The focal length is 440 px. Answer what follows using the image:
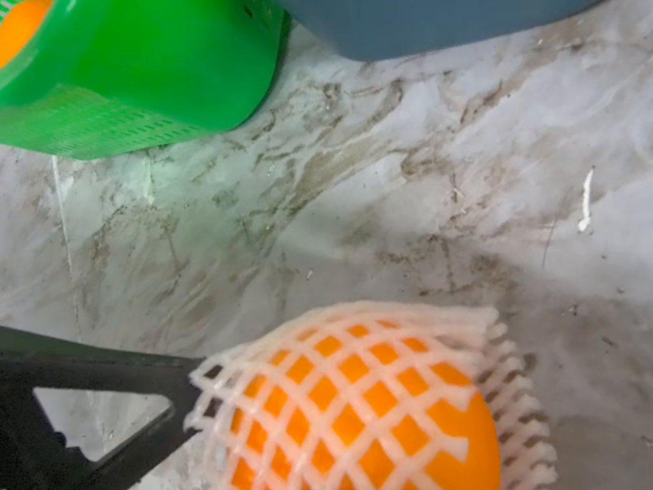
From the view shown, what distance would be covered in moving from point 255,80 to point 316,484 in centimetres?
18.3

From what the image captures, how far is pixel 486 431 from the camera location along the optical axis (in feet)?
0.303

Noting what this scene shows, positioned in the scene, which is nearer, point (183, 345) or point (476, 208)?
point (476, 208)

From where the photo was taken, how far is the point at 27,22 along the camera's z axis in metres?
0.283

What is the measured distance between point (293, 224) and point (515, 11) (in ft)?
0.383

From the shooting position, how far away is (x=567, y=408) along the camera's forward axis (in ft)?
0.389

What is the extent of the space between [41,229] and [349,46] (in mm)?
303

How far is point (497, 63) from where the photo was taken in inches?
6.37

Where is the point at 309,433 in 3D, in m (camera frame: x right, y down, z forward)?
(-0.004, 0.039, 0.097)

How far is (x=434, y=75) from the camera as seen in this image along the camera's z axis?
179 millimetres

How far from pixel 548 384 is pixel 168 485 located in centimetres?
18.5

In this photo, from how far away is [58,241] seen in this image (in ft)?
1.156

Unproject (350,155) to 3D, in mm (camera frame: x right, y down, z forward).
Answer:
(12, -35, 196)

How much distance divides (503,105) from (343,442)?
123mm

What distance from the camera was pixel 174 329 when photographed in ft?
0.800

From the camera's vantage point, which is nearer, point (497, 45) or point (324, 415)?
point (324, 415)

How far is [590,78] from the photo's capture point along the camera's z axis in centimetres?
13.9

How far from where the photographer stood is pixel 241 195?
0.235 m

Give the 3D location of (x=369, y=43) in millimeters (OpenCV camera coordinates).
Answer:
(18, -72, 177)

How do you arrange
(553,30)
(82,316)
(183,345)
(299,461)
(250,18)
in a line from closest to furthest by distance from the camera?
1. (299,461)
2. (553,30)
3. (250,18)
4. (183,345)
5. (82,316)

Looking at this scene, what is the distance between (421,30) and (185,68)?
10.0 centimetres

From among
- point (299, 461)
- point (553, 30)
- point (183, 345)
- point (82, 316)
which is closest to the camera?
point (299, 461)

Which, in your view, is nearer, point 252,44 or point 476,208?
point 476,208
